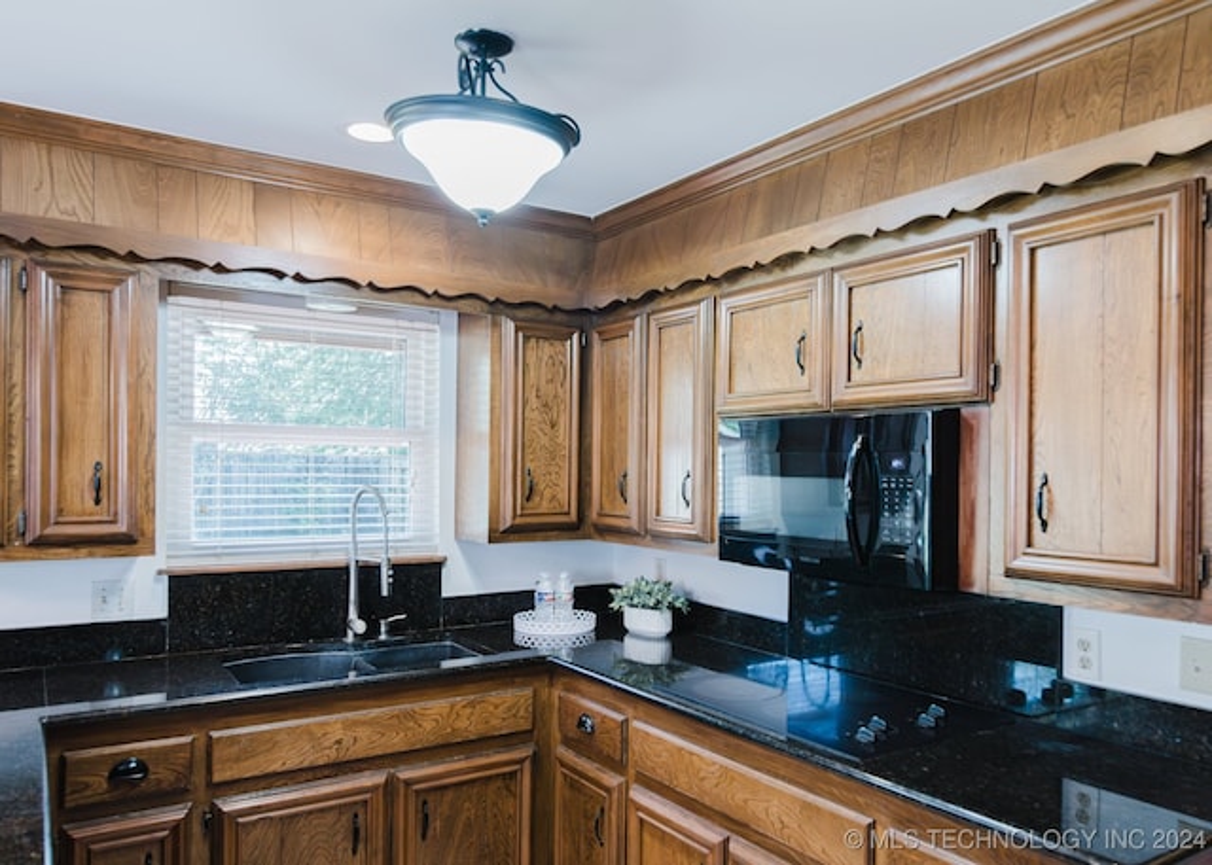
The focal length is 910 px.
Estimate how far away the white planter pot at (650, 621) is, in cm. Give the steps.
Opposite edges: (622, 621), (672, 625)
Physical size ≈ 17.6 cm
Size in the image = √((672 − 622)² + (625 − 621)²) = 50 px
Distance = focal length × physical size ÷ size in the image = 910 × 17.6 ÷ 50 = 320.3 cm
